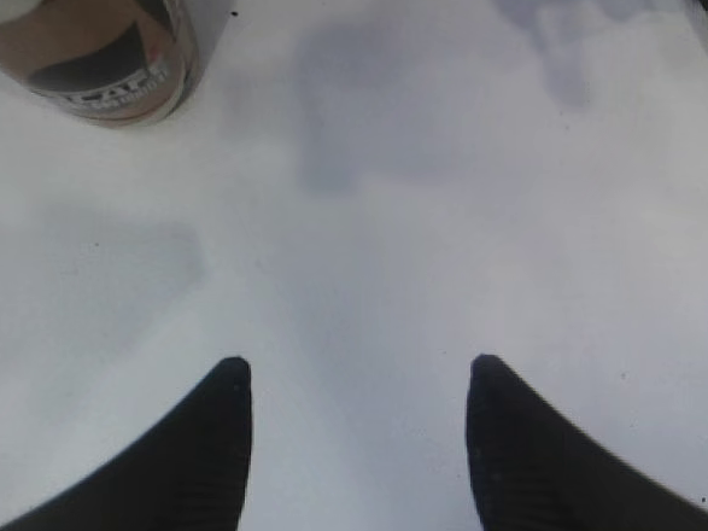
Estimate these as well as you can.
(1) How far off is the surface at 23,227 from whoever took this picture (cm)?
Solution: 22.4
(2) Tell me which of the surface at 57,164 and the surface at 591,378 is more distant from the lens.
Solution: surface at 591,378
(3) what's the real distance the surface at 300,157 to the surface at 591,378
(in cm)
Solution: 15.8
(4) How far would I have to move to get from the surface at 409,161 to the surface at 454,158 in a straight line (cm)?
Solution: 1.9
